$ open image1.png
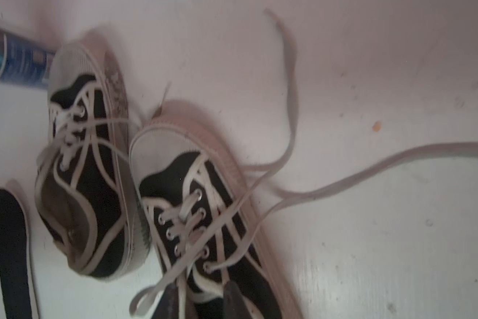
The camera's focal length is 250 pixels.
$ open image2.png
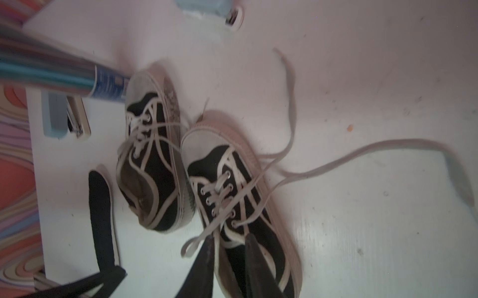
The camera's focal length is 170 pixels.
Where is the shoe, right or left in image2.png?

left

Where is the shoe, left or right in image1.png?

left

